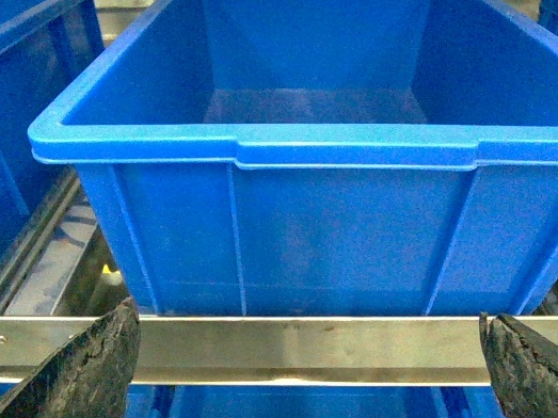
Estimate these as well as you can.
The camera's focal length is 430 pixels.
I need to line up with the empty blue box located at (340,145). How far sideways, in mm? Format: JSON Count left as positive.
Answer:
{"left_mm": -24}
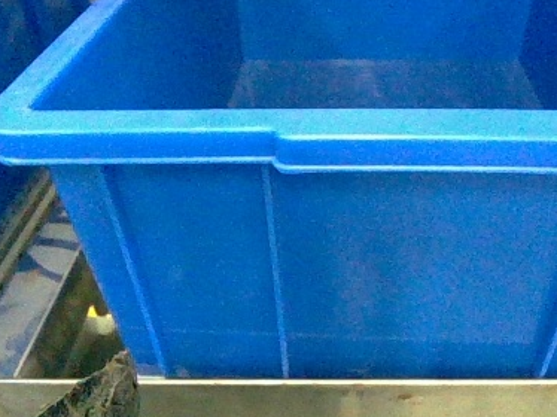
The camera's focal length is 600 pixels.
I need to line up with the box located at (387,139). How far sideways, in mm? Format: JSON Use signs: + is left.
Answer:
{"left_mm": -12}
